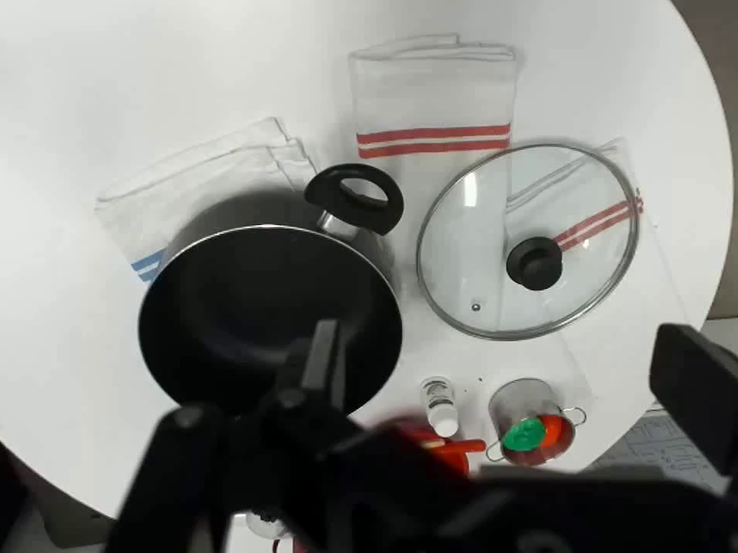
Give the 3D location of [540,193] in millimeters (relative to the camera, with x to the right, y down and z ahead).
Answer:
(182, -89, 593)

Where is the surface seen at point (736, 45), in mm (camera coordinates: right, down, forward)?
(835, -525, 1249)

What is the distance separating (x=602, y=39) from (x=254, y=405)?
51.0 cm

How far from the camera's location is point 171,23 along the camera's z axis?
48.2 cm

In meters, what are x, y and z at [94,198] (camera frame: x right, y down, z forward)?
(-0.261, -0.075, 0.551)

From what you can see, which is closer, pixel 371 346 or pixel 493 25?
pixel 493 25

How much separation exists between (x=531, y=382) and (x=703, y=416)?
2.054 ft

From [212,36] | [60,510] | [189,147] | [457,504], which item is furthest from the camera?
[60,510]

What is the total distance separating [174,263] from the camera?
53.3 centimetres

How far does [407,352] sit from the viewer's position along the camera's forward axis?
2.270 ft

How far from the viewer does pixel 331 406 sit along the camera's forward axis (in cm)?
11.4

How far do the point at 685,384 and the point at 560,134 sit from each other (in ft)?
1.548

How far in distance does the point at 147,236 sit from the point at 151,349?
0.116m

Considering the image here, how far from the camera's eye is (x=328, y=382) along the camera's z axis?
0.125m

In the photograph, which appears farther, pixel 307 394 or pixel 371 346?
pixel 371 346

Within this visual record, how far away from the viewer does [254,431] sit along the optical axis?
11.4 centimetres

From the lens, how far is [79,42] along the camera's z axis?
0.483 metres

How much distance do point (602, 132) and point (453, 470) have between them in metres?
0.554

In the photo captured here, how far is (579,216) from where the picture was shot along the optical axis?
2.009 feet

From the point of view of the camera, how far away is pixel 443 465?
9.1cm

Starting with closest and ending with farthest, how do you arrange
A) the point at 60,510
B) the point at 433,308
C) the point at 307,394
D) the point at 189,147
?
the point at 307,394, the point at 189,147, the point at 433,308, the point at 60,510

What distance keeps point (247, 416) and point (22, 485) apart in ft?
5.716

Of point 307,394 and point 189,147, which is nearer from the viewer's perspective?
point 307,394
